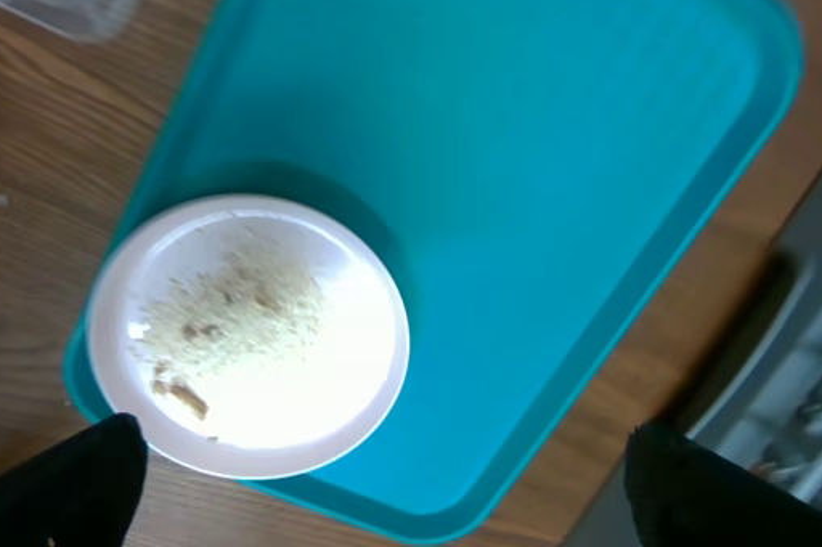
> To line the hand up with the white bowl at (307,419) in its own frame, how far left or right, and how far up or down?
2.1in to the left and 6.6in down.
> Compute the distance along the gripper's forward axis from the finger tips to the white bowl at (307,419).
About 7.3in.
